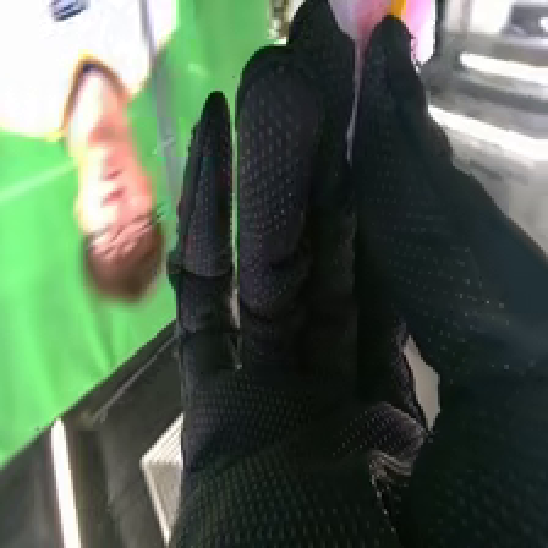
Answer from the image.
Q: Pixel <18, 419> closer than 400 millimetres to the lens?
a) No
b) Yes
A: a) No
